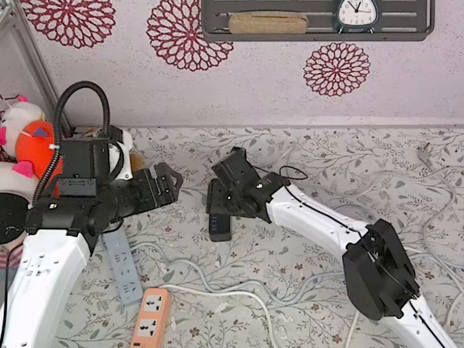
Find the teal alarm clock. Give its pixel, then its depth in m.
(356, 8), 0.915 m
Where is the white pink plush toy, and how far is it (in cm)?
(21, 115), 97.1 cm
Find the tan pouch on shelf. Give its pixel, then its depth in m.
(242, 22), 0.901 m
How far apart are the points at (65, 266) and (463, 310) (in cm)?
77.9
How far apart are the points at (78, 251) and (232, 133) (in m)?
0.756
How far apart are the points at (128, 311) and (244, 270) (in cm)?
24.9
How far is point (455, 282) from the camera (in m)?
0.947
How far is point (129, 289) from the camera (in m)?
0.914
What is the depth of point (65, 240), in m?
0.515
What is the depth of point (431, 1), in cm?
93.1
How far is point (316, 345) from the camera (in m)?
0.871
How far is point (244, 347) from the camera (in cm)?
86.7
